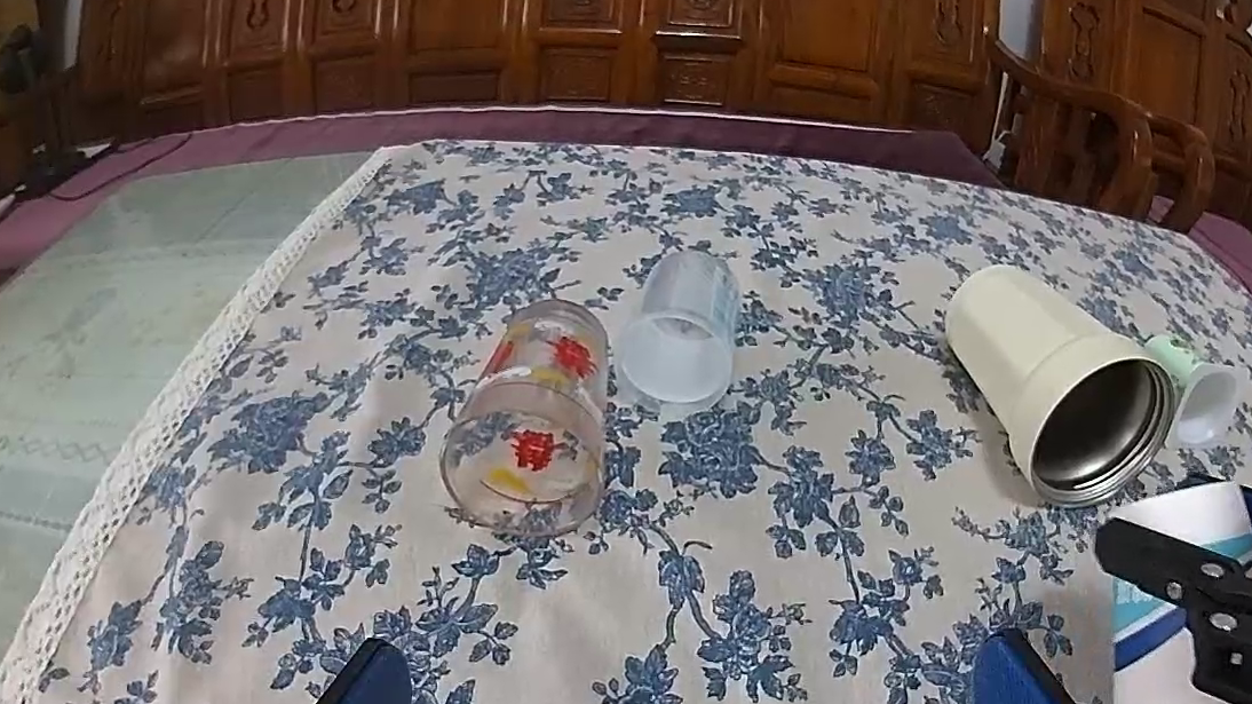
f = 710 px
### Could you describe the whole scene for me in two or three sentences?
Several cups and containers lie on their sides on a white cloth with a blue floral pattern and a lace edge. Among them are a clear cup with red and yellow decorations, a translucent plain cup and a cream container with a metallic interior. Carved brown wooden panels stand in the background, and parts of a gripper show at the bottom of the view.

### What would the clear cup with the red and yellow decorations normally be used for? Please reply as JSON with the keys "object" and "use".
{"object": "clear cup with red and yellow decorations", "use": "holding drinks"}

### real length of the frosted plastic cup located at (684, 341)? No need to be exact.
about 0.09 m

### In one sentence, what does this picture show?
It shows a gripper's view of several cups and containers lying on a blue-and-white floral cloth, with carved wooden furniture or panelling behind.

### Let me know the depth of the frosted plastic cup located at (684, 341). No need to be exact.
about 0.35 m

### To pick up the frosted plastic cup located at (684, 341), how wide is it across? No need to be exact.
about 0.05 m

